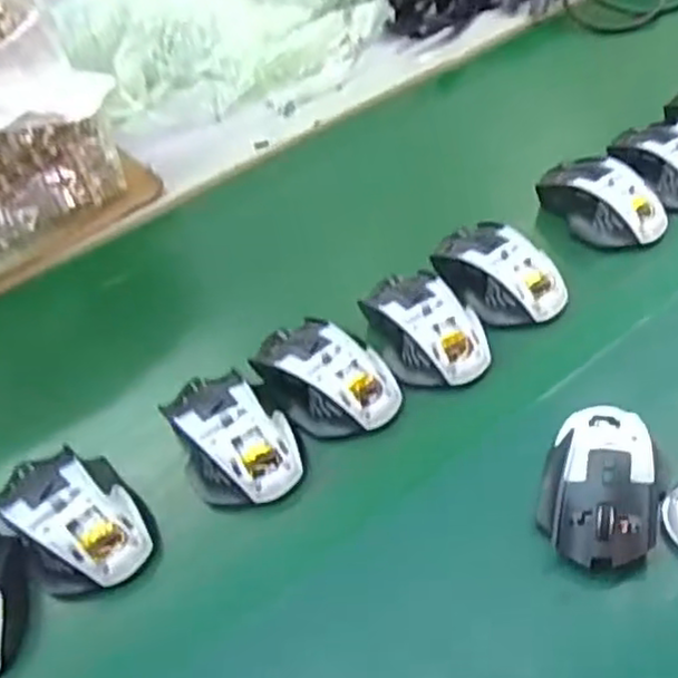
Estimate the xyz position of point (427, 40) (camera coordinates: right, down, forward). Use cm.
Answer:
(10.6, -30.6, 88.9)

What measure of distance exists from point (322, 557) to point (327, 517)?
33mm

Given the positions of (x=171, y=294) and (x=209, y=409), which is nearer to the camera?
(x=209, y=409)

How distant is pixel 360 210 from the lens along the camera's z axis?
134.0 centimetres

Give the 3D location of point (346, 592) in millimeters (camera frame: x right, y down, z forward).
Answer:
(5, 149, 436)

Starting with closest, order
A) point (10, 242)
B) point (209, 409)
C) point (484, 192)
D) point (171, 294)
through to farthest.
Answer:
point (209, 409)
point (10, 242)
point (171, 294)
point (484, 192)

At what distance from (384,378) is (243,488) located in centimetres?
12.2

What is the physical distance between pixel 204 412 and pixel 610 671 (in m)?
0.30

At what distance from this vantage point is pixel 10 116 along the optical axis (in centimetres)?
66.4

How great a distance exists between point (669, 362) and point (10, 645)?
46.1 centimetres

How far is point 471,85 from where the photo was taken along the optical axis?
1.39 m

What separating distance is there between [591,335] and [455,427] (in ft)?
0.42

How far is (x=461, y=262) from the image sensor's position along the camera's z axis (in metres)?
0.59

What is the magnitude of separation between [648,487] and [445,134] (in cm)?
108.4

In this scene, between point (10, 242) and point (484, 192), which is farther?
point (484, 192)

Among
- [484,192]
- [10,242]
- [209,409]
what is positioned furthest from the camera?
[484,192]

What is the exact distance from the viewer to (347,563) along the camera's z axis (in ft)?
1.48

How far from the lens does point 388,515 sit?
47.6cm

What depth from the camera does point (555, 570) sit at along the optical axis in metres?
0.42

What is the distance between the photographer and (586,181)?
0.62 meters

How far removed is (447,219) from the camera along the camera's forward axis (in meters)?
1.45

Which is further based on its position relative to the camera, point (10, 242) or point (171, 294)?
point (171, 294)

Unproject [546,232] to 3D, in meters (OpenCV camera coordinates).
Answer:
(0.181, -0.088, 0.660)
